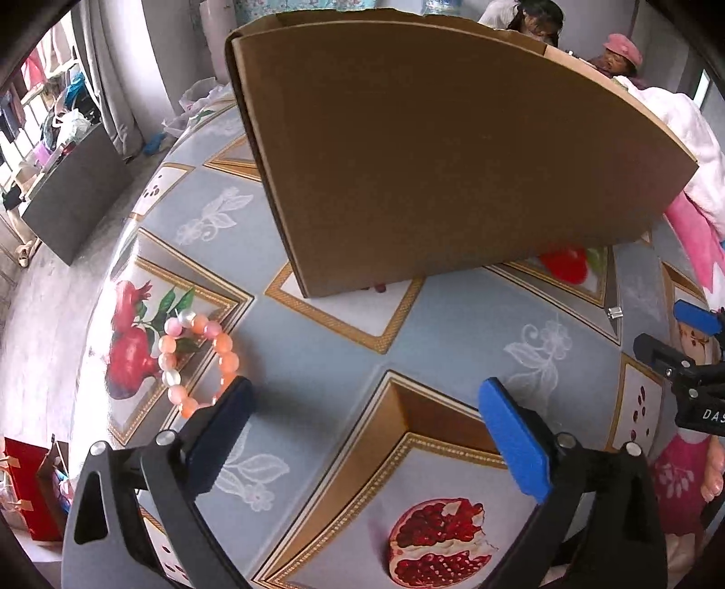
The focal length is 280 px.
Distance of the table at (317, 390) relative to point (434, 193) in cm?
About 8.9 cm apart.
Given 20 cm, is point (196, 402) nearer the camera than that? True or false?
True
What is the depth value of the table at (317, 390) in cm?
Maybe 11.3 cm.
